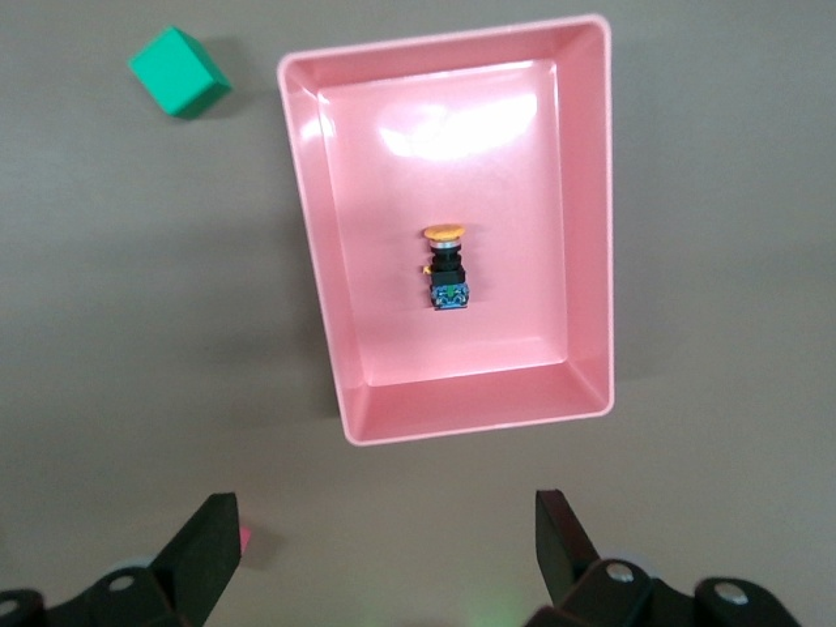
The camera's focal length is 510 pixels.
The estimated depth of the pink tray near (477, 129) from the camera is 0.464 m.
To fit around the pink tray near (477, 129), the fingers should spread 0.243 m.
